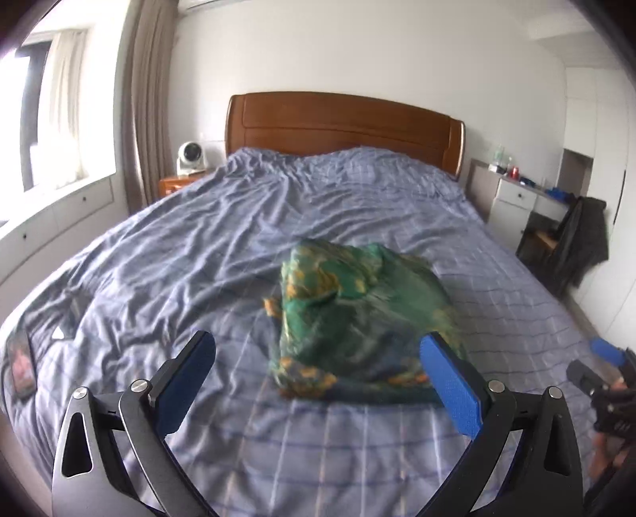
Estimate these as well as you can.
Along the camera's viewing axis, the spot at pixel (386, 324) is 0.267 m out.
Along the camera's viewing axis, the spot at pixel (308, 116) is 1.496 m out.
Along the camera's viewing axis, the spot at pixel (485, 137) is 1.472 m out.
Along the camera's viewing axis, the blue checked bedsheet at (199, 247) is 0.545 m out.
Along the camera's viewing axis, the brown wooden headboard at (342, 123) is 1.497 m out.
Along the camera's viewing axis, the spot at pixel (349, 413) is 0.232 m out.
